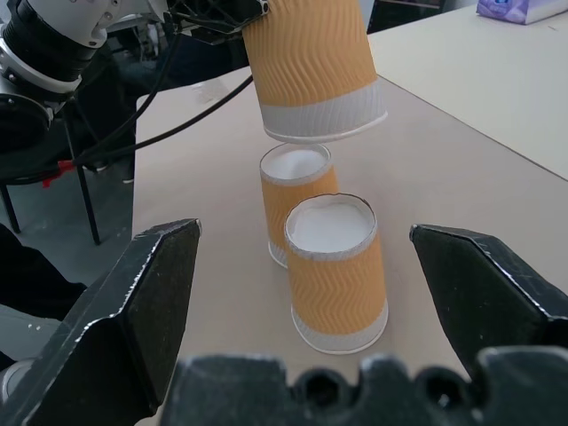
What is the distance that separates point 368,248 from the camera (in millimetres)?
192

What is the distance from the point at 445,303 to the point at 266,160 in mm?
199

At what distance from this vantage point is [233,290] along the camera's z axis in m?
0.284

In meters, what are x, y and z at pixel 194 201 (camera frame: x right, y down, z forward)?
(-0.089, -0.011, 0.390)

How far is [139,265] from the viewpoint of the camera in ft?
0.219

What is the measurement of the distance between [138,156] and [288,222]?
1.183ft

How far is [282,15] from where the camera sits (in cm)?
18.0

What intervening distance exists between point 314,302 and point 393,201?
168mm

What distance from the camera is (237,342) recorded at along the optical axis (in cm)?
24.8

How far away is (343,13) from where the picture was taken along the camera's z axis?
18.1 centimetres

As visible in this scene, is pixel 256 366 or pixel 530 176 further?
pixel 530 176

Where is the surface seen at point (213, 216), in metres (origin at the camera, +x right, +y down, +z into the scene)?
(-0.063, 0.006, 0.362)

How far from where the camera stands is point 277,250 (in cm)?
29.2

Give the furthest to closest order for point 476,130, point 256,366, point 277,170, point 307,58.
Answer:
point 476,130 > point 277,170 > point 307,58 > point 256,366

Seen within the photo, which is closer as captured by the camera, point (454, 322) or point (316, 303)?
point (454, 322)

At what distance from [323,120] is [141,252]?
15.1 centimetres

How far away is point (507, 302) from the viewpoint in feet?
0.210

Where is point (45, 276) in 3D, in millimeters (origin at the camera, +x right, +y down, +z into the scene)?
(-601, 171, 921)

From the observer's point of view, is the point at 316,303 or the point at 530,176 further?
the point at 530,176

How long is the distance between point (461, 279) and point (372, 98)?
0.474ft

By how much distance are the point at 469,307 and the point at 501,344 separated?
0.41 inches

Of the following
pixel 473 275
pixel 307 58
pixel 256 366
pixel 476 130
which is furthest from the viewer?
pixel 476 130

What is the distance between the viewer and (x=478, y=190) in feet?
1.074
